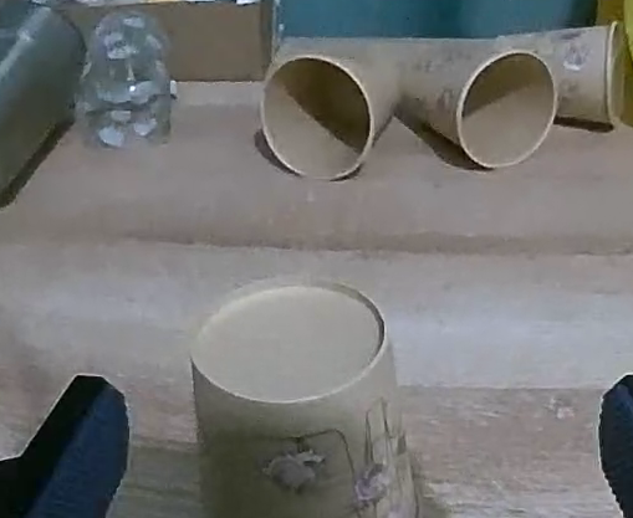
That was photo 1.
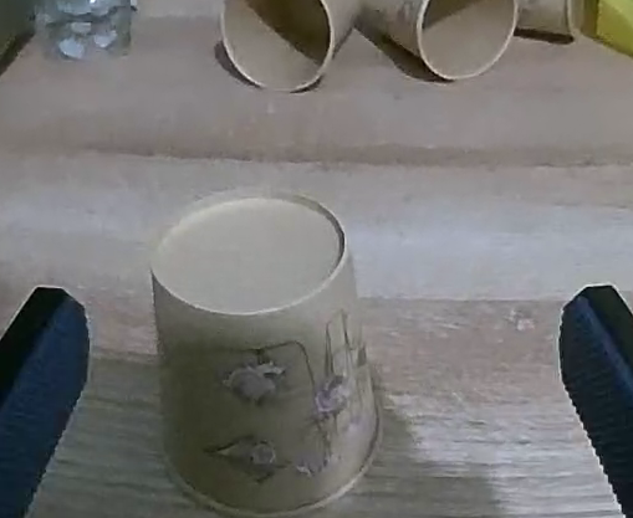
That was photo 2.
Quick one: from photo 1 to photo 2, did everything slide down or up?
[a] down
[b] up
b
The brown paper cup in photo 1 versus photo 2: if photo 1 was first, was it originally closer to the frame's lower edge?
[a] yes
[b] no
a
